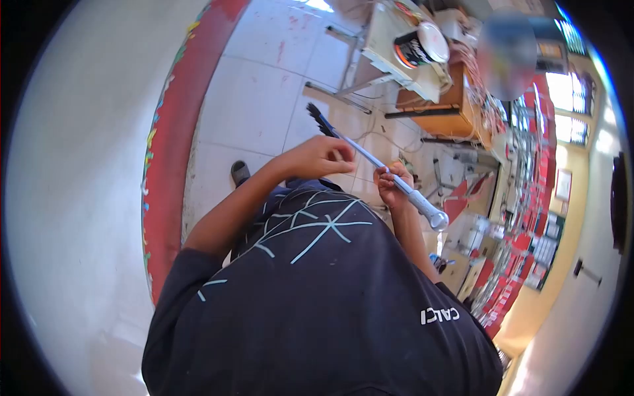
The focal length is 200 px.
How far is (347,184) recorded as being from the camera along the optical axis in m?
1.577

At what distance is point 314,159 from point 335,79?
1.218 meters

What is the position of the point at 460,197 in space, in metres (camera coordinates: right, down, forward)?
(1.153, -0.042, 1.338)

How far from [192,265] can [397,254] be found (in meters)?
0.294

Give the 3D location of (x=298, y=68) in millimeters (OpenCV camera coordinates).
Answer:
(-128, -908, 1149)

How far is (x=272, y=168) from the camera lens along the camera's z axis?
0.315 metres

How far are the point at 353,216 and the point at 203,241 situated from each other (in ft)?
0.774

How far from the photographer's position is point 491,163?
5.812 ft

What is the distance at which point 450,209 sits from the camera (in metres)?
1.394

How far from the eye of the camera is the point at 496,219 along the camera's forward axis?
1.733 metres

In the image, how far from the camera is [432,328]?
0.147 metres

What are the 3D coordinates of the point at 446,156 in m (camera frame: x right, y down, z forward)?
(1.492, -0.540, 1.946)

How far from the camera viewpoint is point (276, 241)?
0.243 meters

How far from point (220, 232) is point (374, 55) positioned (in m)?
0.825

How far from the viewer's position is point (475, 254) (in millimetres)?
2205

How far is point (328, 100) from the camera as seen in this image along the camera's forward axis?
129.8cm
